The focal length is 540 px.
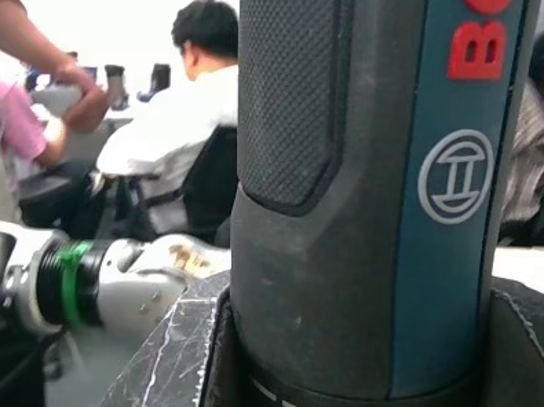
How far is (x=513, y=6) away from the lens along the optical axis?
0.06 metres

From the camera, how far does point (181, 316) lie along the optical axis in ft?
0.26

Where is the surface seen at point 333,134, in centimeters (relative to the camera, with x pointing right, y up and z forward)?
(0.7, 0.8, 6.1)

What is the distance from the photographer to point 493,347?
2.99 inches

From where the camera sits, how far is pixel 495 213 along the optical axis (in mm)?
69

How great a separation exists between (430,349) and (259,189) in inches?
1.21

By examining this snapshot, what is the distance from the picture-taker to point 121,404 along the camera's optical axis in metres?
0.06

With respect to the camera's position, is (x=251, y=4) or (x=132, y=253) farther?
(x=132, y=253)

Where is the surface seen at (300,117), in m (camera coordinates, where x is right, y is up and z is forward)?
(0.003, 0.010, 0.063)

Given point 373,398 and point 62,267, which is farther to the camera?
point 62,267

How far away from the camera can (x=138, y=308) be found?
12.96 inches

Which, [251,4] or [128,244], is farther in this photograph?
[128,244]

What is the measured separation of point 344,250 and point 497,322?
0.03 m

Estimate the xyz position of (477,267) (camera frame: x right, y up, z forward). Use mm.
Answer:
(27, -8, 69)

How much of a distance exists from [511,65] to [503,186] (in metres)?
0.02

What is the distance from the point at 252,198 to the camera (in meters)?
0.07

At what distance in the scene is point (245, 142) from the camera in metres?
0.07

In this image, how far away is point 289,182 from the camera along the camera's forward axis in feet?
0.21
